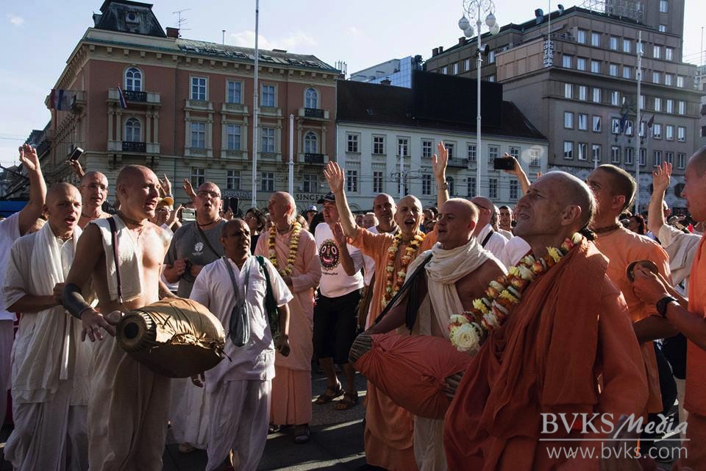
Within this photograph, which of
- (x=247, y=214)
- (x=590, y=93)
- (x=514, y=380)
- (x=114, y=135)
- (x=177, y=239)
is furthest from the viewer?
(x=590, y=93)

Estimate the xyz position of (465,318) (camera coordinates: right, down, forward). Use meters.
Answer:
(0.66, 0.49, 3.71)

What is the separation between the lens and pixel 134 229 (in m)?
4.47

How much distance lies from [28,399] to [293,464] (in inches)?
86.4

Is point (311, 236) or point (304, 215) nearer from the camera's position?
point (311, 236)

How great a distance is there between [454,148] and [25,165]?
51309 millimetres

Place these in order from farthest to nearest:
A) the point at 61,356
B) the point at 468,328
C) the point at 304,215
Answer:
the point at 304,215 → the point at 61,356 → the point at 468,328

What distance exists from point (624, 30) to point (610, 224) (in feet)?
223

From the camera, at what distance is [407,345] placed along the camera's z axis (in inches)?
154

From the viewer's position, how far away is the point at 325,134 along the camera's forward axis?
49.8m

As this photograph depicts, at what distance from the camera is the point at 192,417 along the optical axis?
19.0ft

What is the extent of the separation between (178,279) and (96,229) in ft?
6.89

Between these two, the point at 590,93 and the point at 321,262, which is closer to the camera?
the point at 321,262

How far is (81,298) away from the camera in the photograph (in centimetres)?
403

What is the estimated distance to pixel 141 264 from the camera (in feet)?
14.5

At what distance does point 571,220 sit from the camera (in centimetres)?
306

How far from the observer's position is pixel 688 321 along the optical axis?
290cm

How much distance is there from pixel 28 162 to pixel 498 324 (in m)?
3.83

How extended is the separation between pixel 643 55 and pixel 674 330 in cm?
7029

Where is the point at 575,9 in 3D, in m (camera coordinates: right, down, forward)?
(21.41, -21.70, 60.97)

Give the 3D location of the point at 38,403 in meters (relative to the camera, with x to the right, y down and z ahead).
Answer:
(-2.31, 1.23, 4.65)

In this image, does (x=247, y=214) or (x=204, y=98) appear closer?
(x=247, y=214)

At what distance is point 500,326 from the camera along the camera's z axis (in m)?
3.25
